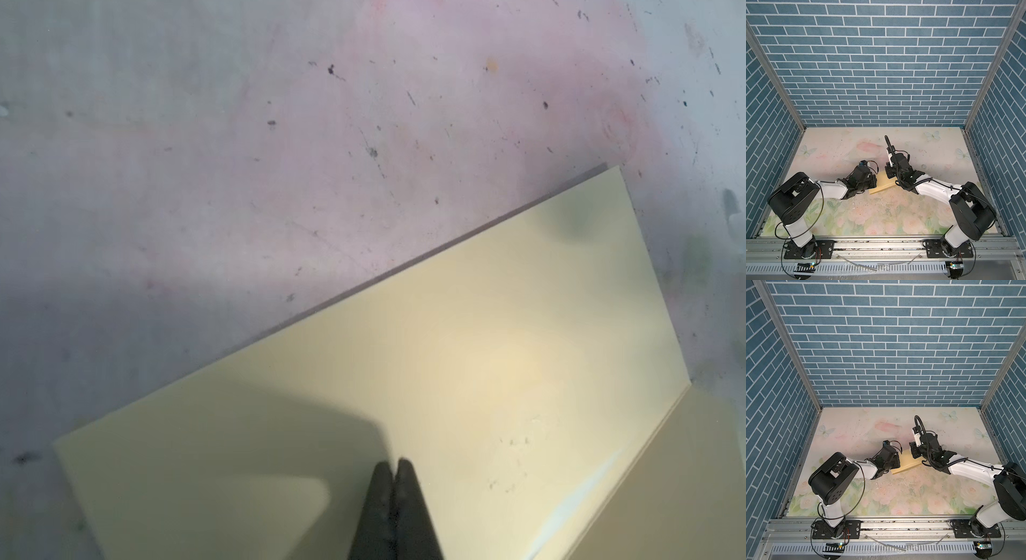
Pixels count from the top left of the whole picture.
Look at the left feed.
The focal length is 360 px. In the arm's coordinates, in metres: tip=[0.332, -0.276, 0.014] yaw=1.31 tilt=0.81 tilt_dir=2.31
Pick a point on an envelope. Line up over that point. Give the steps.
Envelope: at (447, 363)
Spot straight below the gripper: (377, 470)
Gap right in the picture: about 0.024 m
Gap up in the picture: about 0.026 m
Picture right, in the arm's axes = (cos(yaw), sin(yaw)) = (cos(1.31), sin(1.31)) = (0.258, 0.966)
Picture up, in the arm's axes = (-sin(yaw), cos(yaw)) = (-0.966, 0.258)
Move = gap right * picture right + gap up * picture up = 0.024 * (0.258, 0.966) + 0.026 * (-0.966, 0.258) = (-0.019, 0.030) m
New position = tip + move = (0.332, -0.276) + (-0.019, 0.030) = (0.313, -0.246) m
Length of the move = sqrt((-0.019)^2 + 0.030^2) = 0.036 m
Already lined up (within 0.02 m)? 0.036 >= 0.02, so no
